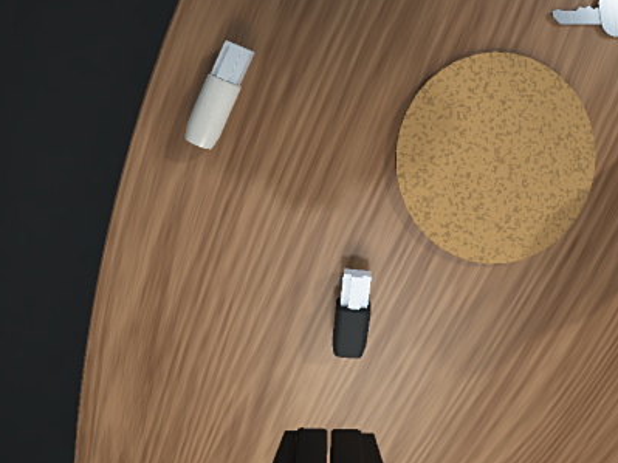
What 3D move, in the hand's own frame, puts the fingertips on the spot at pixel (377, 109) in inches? right 0.7, then up 3.2, then forward 4.0
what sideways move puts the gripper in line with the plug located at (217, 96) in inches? left 1.8
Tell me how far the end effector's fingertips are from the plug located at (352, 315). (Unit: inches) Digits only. 3.5
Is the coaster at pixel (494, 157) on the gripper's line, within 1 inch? Nope.
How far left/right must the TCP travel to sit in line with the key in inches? right 4.7
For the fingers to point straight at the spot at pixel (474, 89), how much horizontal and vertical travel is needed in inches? right 2.2, then up 3.6
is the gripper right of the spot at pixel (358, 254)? Nope.
